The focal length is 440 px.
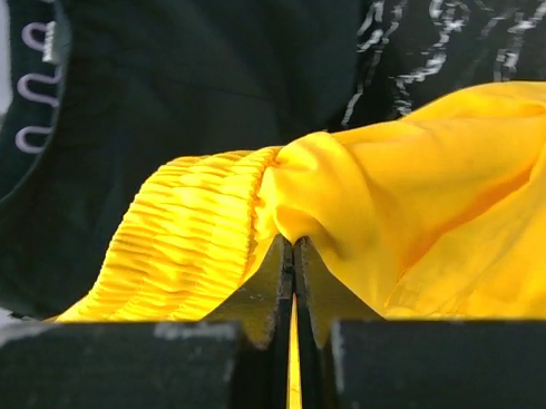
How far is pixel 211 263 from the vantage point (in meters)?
0.15

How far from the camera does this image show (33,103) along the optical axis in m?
0.39

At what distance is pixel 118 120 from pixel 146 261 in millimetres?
318

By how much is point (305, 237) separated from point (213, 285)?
0.127 feet

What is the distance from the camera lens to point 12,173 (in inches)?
14.96

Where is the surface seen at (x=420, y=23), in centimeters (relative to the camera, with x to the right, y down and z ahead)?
(19.2, -23.5, 54.6)

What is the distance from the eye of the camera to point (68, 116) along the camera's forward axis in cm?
38.8

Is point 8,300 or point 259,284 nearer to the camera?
point 259,284

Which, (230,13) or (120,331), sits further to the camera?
(230,13)

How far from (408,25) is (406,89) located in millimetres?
90

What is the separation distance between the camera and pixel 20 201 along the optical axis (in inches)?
13.68

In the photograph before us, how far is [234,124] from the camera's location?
1.725ft

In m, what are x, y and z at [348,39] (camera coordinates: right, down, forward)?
(0.109, -0.239, 0.617)

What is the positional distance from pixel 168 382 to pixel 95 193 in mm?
403

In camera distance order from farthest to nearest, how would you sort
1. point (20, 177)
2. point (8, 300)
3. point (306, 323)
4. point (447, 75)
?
point (447, 75) → point (20, 177) → point (8, 300) → point (306, 323)

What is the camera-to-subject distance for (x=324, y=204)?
14.8 cm

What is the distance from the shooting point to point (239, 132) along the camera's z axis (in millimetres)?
529
